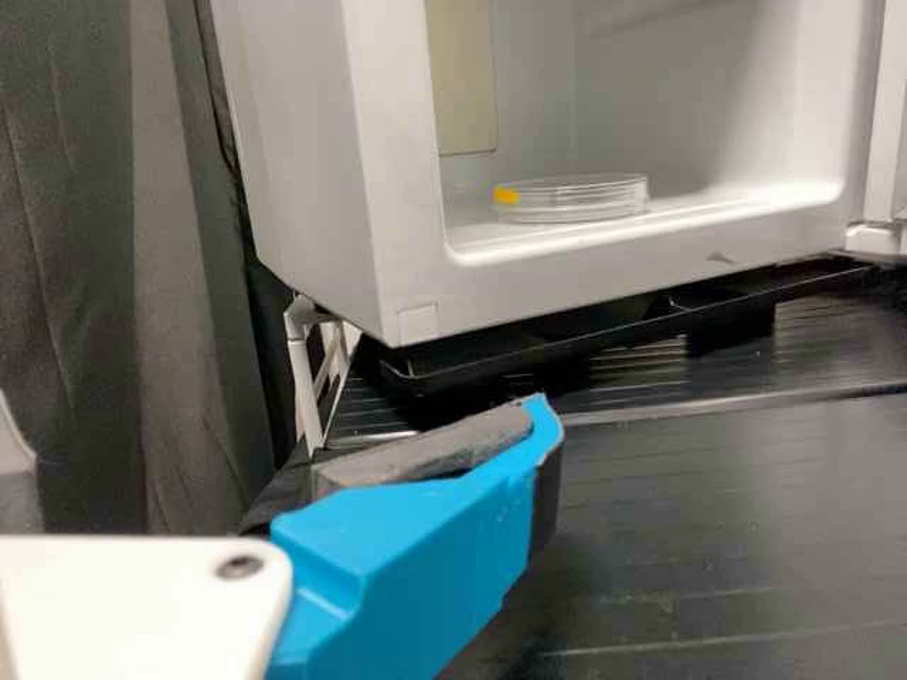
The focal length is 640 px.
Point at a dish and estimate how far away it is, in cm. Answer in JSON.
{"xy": [573, 194], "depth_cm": 36.7}
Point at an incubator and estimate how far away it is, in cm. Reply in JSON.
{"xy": [340, 170], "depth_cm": 28.4}
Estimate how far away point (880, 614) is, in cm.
16.1
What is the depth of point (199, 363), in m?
0.787
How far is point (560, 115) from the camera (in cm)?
61.1
